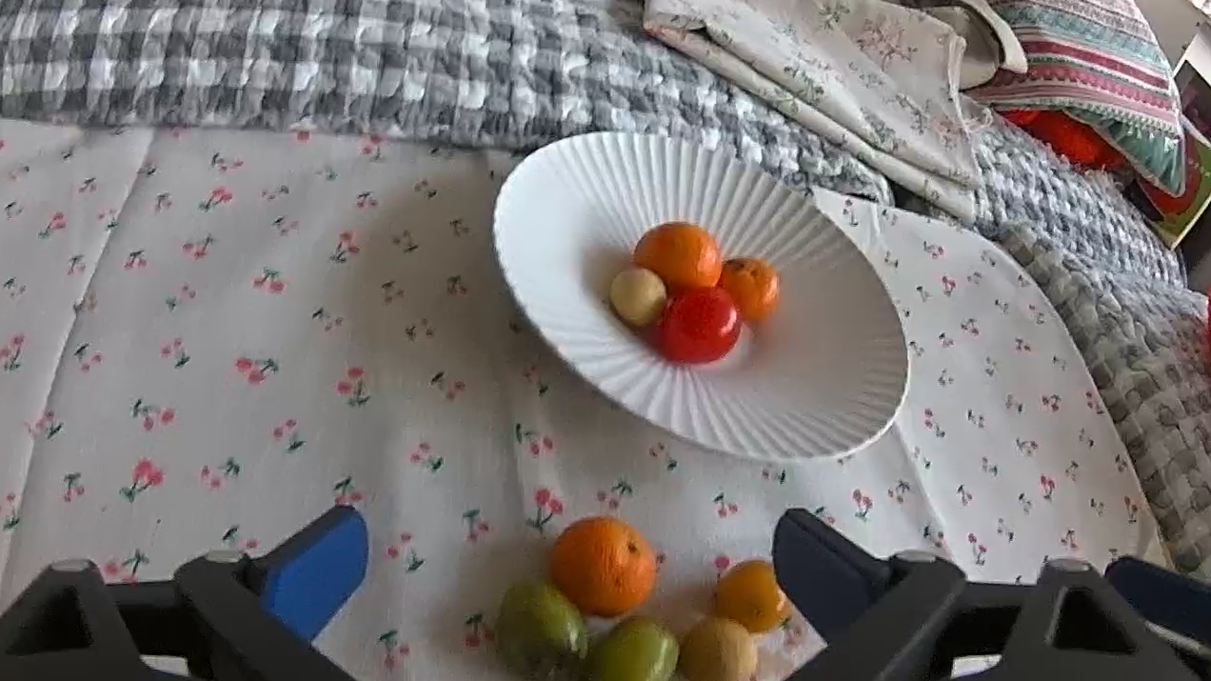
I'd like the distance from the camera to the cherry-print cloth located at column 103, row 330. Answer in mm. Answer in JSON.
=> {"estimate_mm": 254}
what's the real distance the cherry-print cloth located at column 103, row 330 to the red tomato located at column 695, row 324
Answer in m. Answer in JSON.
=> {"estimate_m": 0.261}
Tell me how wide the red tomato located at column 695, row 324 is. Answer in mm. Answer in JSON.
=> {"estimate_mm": 40}
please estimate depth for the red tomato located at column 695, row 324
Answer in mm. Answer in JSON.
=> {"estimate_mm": 315}
